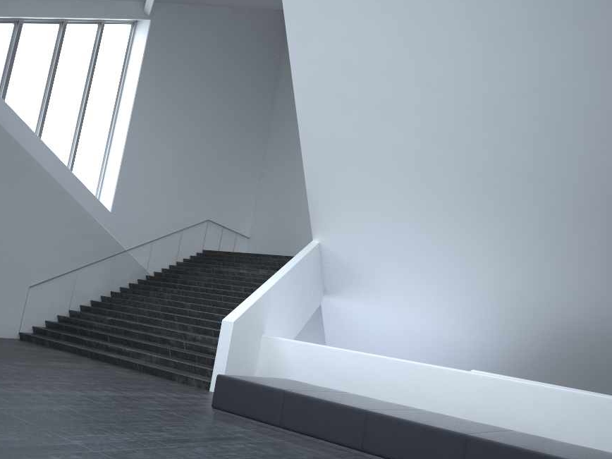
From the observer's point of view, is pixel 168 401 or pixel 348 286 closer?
pixel 168 401

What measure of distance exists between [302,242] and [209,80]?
270 inches

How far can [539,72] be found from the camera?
9.46 m

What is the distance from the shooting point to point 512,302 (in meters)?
13.0

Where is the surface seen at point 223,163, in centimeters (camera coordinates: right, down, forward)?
(-307, -242, 2324)

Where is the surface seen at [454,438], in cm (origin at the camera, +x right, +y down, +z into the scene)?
(146, 205, 608)

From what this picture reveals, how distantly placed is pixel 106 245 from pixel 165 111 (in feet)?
15.6

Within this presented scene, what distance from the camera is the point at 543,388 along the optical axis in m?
9.27

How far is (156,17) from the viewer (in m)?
18.9

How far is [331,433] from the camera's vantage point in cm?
691

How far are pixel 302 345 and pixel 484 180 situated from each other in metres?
4.63

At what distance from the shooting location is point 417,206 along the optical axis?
13227 mm

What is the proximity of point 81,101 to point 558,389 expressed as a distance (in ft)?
45.7

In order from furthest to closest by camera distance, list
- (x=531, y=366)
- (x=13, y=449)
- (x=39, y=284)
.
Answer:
1. (x=39, y=284)
2. (x=531, y=366)
3. (x=13, y=449)

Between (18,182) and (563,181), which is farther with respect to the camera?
(18,182)

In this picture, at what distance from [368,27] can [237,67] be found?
13.2 meters

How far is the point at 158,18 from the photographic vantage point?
62.3 ft

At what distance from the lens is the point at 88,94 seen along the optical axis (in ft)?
56.6

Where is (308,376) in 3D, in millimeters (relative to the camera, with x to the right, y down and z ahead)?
(47, 2800, 11869)

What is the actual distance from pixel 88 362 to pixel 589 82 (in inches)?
399

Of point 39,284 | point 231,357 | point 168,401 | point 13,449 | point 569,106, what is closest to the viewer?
point 13,449

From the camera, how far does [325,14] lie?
11.7m
